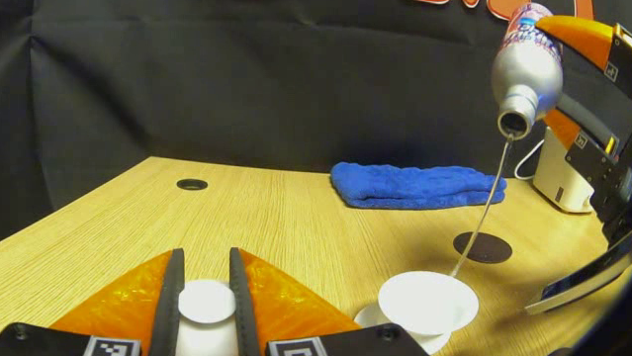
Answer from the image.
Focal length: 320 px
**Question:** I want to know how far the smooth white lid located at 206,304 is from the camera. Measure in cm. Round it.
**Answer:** 11

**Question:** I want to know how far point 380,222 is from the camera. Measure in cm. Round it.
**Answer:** 51

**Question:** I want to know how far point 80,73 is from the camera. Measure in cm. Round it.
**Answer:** 48

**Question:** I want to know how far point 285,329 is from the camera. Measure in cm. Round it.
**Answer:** 10

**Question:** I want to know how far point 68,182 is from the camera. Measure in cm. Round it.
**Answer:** 56

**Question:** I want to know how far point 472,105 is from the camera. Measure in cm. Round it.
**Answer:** 63

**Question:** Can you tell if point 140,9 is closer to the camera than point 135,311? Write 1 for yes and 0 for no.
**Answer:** 0

